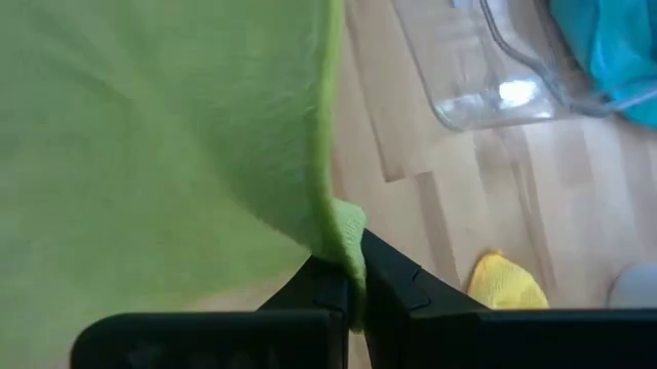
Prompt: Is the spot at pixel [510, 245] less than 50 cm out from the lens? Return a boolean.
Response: true

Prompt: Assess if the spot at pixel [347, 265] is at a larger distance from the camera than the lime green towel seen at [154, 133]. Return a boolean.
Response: false

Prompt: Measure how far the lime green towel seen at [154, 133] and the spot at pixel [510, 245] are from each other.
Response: 290 mm

